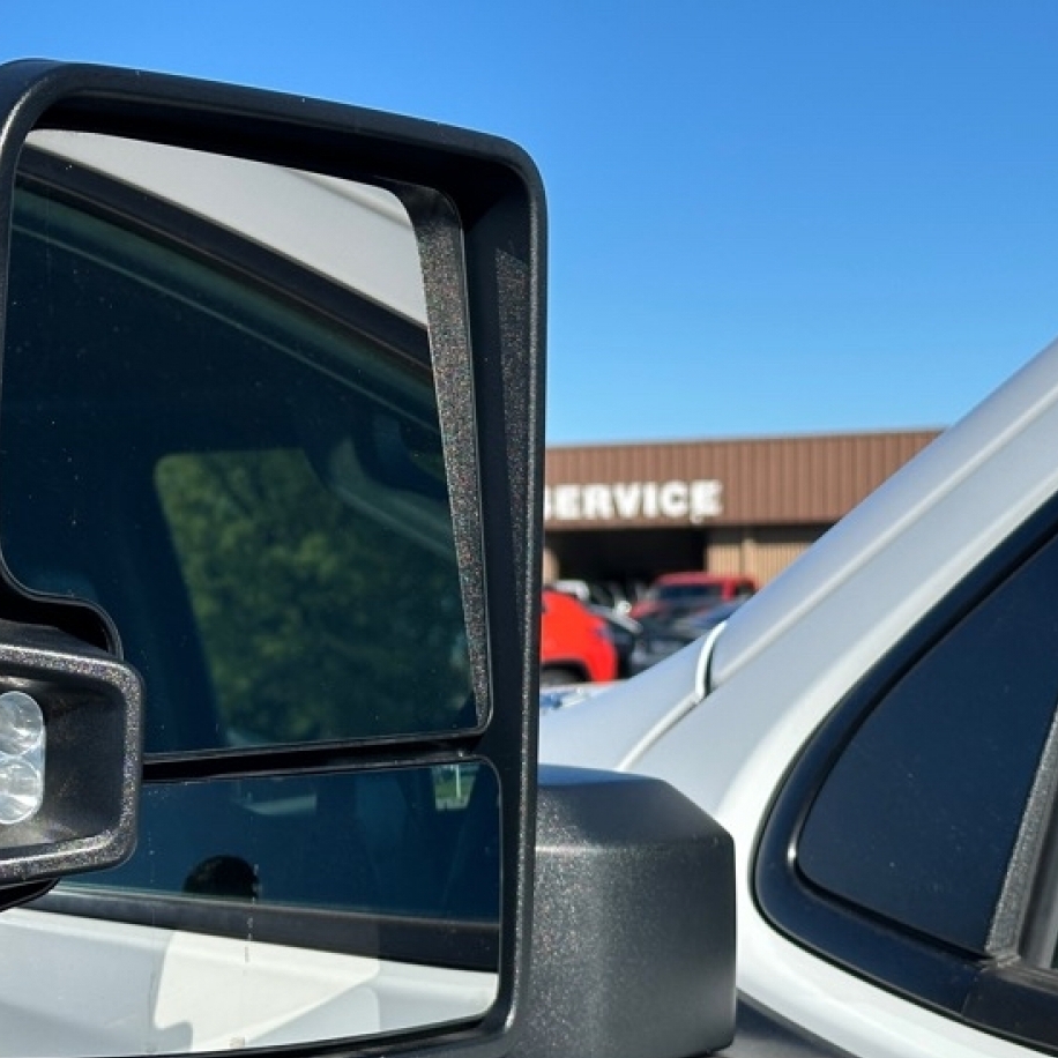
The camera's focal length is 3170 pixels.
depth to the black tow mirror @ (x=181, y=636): 109 cm
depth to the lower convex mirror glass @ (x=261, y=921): 107 cm
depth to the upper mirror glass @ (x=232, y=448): 111 cm
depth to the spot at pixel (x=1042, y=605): 112 cm
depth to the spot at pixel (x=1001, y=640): 113 cm
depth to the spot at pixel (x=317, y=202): 107 cm
